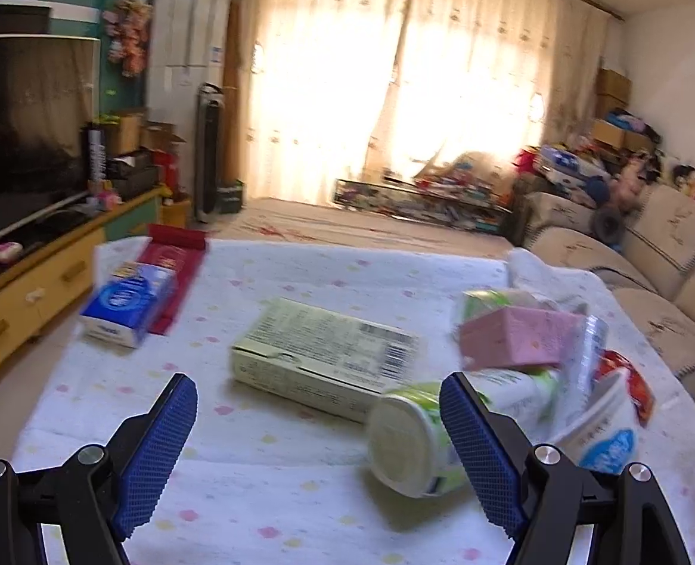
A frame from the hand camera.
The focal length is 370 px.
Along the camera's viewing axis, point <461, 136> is 2.573 metres out.
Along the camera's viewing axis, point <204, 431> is 0.191 metres out.
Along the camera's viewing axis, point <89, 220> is 1.293 metres out.
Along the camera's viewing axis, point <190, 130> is 2.087 metres out.
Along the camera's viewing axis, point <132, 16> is 1.507 metres out.
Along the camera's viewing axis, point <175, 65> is 1.912 metres out.
